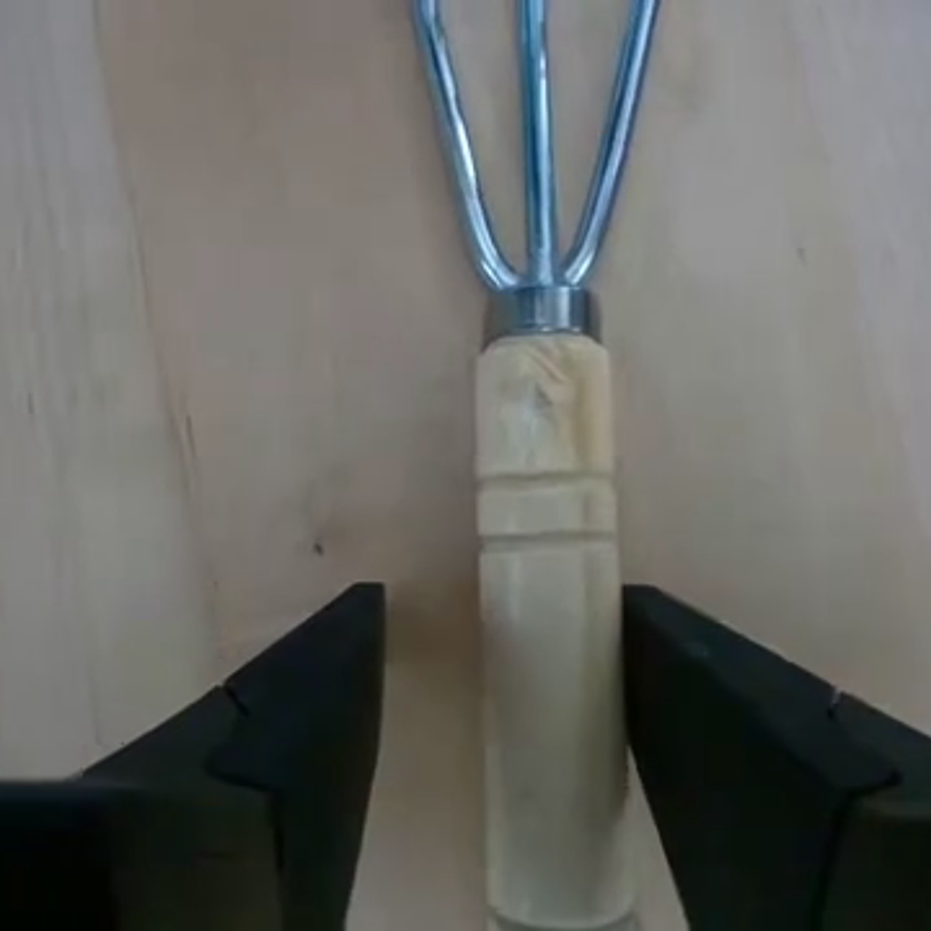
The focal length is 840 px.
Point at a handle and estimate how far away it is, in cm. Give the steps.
Position in the image: (554, 733)
Edges: (485, 635), (617, 629)
Size in the image = √((617 - 485)² + (635 - 629)²) = 132 px
True size ≈ 1.5 cm
Depth = focal length · true size / size in the image = 840 · 1.5 / 132 = 9.5 cm
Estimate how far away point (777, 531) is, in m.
0.103
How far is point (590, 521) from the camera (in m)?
0.095
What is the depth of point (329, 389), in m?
0.107
